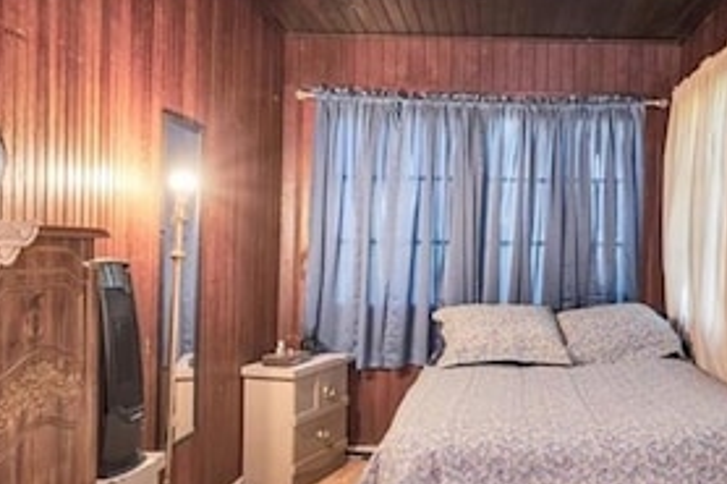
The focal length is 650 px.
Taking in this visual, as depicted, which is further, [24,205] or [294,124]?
[294,124]

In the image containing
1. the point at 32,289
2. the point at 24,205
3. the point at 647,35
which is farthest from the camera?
the point at 647,35

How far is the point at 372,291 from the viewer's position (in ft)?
13.8

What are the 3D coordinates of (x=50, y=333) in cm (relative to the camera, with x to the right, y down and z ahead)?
(-55, 18, 142)

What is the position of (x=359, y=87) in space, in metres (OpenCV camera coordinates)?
(0.04, -0.97, 4.33)

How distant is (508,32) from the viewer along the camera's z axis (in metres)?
4.04

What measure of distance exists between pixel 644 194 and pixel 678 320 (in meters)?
0.93

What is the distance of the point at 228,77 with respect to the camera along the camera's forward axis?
364cm

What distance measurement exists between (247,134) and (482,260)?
153 cm

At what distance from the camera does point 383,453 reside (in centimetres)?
218

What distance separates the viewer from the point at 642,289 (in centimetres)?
391

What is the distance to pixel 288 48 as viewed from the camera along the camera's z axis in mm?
4448

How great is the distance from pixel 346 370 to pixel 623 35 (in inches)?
107

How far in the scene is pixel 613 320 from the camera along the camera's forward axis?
3.45 m

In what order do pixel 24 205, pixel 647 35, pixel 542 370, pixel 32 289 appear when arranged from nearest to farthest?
pixel 32 289, pixel 24 205, pixel 542 370, pixel 647 35

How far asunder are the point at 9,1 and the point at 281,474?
2.47 meters

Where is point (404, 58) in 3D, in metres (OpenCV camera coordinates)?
(0.32, -1.16, 4.30)

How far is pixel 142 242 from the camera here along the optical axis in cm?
285

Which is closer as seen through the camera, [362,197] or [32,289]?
[32,289]

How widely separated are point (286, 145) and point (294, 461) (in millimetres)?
1943

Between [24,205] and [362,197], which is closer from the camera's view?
[24,205]

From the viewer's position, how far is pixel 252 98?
3.94 m

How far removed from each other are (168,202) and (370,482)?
4.95 ft
